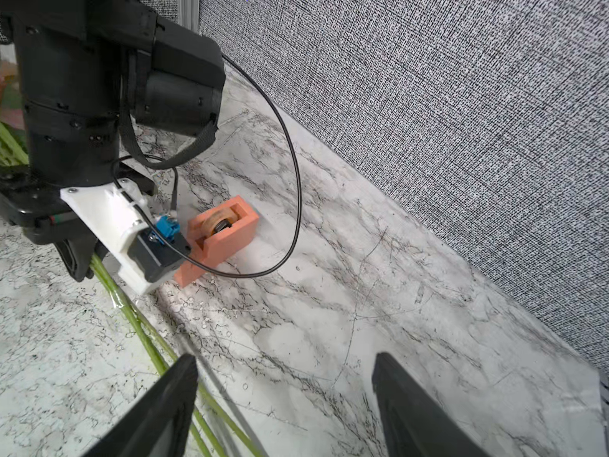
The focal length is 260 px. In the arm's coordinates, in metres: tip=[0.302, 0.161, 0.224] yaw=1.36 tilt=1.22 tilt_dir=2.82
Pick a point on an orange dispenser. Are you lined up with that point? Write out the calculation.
Orange dispenser: at (216, 240)
Going straight down, the gripper lands at: (225, 433)
Error right in the picture ≈ -0.046 m
Error up in the picture ≈ 0.161 m
Picture right, in the arm's axes = (cos(yaw), sin(yaw)) = (cos(1.36), sin(1.36)) = (0.209, 0.978)
Picture up, in the arm's axes = (-sin(yaw), cos(yaw)) = (-0.978, 0.209)
Move = error right * picture right + error up * picture up = -0.046 * (0.209, 0.978) + 0.161 * (-0.978, 0.209) = (-0.167, -0.011) m
New position = tip + move = (0.302, 0.161) + (-0.167, -0.011) = (0.135, 0.150) m
Distance to move = sqrt((-0.167)^2 + (-0.011)^2) = 0.167 m
Lined up (within 0.02 m)? 0.167 >= 0.02, so no
